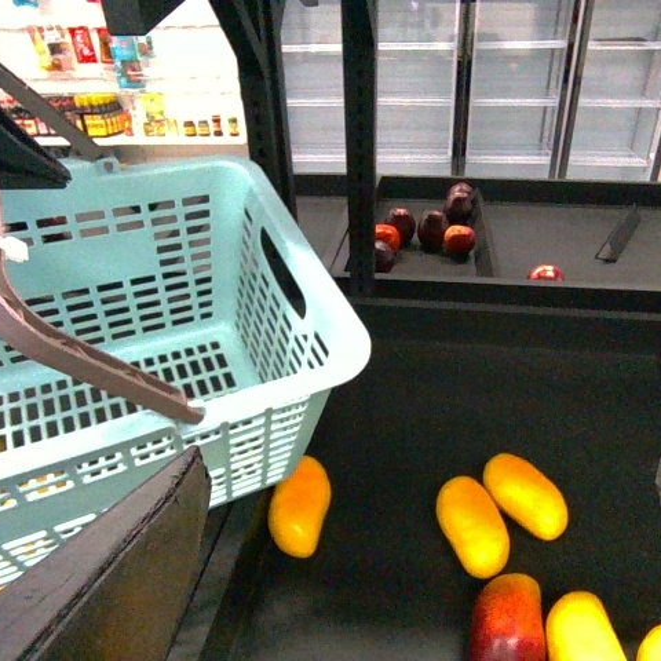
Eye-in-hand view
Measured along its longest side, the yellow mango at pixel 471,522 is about 0.114 metres.
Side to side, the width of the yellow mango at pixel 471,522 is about 0.061 metres.
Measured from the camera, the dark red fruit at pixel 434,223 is 1.186 metres away.
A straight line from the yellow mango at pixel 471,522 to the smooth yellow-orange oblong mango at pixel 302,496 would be 0.185 metres long.
